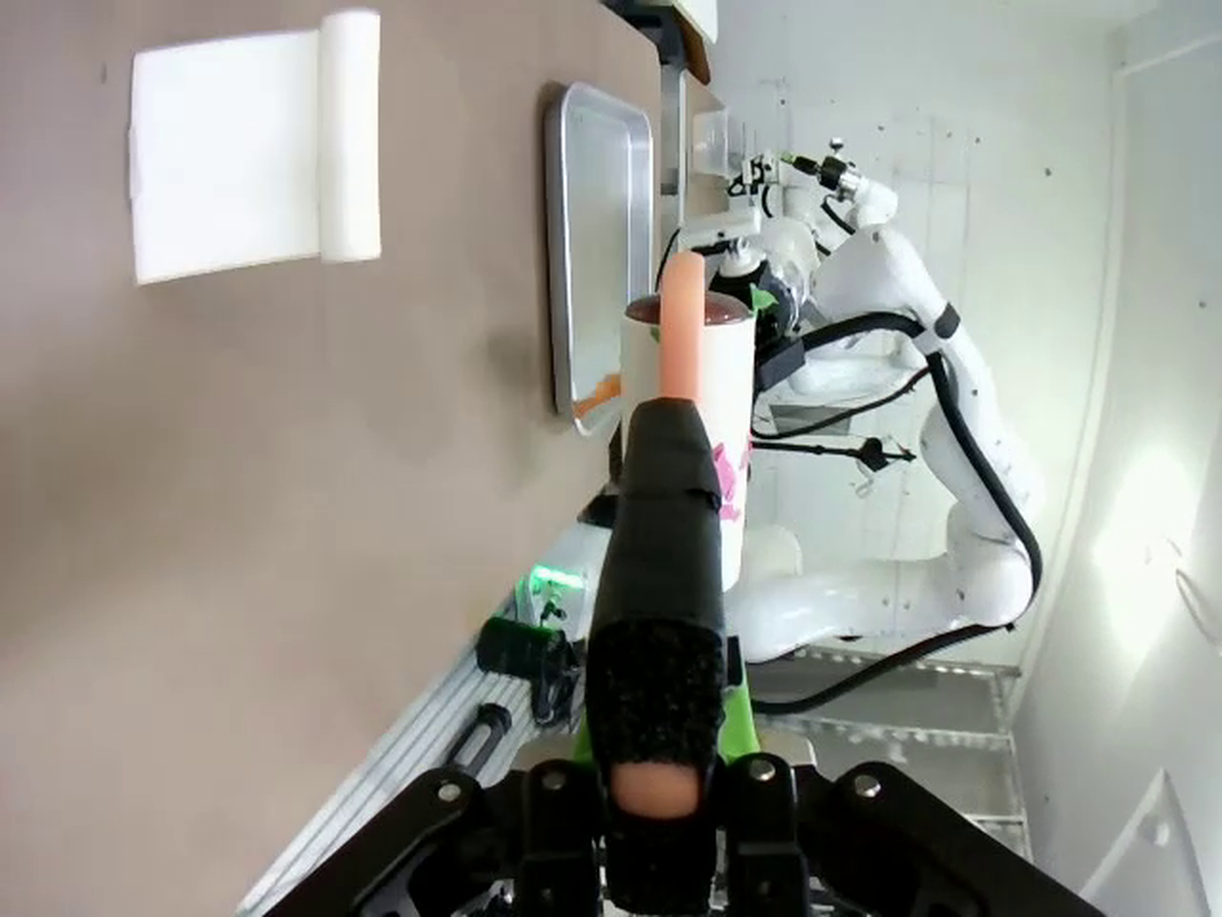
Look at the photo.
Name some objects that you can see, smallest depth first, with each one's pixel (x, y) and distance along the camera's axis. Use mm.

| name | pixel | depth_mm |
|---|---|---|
| white cylindrical container | [728, 339] | 181 |
| white paper roll | [350, 39] | 232 |
| silver metal tray | [598, 144] | 730 |
| clear plastic container | [709, 130] | 1826 |

